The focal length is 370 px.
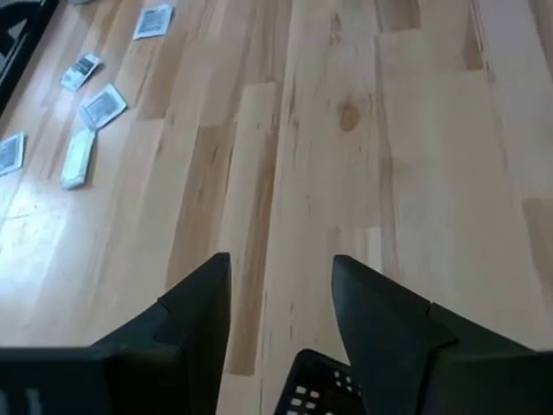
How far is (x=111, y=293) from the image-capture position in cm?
32.1

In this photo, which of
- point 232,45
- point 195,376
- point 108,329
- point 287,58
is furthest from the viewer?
point 232,45

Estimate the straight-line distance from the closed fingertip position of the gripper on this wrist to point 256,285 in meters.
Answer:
0.187

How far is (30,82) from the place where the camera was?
1.674ft

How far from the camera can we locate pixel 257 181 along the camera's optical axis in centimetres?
33.5

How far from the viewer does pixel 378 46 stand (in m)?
0.371

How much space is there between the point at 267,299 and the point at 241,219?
7.4 centimetres

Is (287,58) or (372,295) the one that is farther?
(287,58)

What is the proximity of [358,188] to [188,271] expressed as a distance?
6.18 inches

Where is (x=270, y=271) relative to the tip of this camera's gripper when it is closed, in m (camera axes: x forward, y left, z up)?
(0.183, 0.008, -0.030)

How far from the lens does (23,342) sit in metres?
0.320

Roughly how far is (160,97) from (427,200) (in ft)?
1.000

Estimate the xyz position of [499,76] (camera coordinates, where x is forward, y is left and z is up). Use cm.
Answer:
(32.1, -18.5, 10.9)

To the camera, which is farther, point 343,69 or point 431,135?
point 343,69

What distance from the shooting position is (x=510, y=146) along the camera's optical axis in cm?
29.1

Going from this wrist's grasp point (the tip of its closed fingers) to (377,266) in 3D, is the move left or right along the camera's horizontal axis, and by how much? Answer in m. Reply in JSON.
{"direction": "right", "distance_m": 0.070}

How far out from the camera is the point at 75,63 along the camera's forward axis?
49.6cm

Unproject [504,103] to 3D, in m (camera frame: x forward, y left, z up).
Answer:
(0.309, -0.182, 0.083)

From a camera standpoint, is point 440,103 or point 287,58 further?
point 287,58

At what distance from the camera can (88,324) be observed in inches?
12.29

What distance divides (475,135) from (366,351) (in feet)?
0.891

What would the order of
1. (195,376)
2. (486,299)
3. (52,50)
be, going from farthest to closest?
1. (52,50)
2. (486,299)
3. (195,376)

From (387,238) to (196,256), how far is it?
0.156m

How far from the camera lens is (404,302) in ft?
0.253

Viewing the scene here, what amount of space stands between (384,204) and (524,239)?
0.094 m

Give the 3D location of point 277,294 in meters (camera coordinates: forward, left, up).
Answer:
(0.284, 0.000, -0.066)

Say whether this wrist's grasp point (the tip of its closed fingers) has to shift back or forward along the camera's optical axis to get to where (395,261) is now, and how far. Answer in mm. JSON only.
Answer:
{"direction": "forward", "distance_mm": 163}
